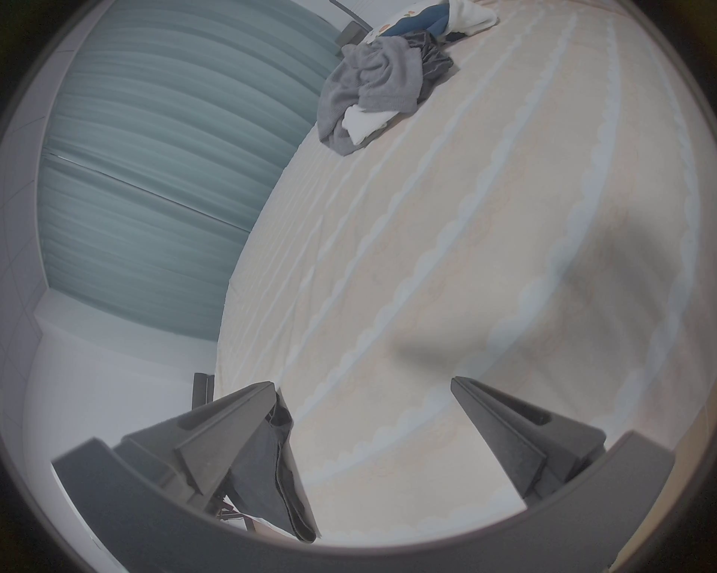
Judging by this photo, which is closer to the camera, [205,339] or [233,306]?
[233,306]

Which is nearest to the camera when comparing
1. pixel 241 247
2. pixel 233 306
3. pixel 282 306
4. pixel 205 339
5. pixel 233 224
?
pixel 282 306

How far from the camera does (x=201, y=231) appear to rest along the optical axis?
130.7cm

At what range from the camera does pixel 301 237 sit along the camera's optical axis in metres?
0.362

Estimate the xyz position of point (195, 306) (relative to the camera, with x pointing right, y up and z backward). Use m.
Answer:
(-1.747, -0.211, -1.701)

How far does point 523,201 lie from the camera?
0.098 m

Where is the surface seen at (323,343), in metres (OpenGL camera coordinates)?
(-0.039, -0.063, -0.212)

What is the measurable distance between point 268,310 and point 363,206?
0.292 m

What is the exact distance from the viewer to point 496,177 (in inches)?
4.51

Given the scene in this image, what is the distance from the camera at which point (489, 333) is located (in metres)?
0.099

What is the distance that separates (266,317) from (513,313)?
1.348 feet

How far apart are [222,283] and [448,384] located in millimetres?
2115

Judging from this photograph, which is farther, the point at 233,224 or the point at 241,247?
the point at 241,247

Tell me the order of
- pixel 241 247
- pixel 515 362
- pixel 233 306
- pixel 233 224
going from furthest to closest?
pixel 241 247, pixel 233 224, pixel 233 306, pixel 515 362

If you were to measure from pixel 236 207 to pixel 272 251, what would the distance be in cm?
122.0

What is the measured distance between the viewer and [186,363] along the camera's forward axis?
169.2 centimetres

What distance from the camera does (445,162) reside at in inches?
6.10

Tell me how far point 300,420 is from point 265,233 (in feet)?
2.236

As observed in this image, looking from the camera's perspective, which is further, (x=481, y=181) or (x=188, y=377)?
(x=188, y=377)

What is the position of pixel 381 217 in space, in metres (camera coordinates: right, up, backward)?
(0.025, 0.075, -0.200)

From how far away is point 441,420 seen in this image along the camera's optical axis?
101 millimetres

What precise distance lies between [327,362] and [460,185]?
0.211 metres

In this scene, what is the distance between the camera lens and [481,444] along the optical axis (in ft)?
0.258
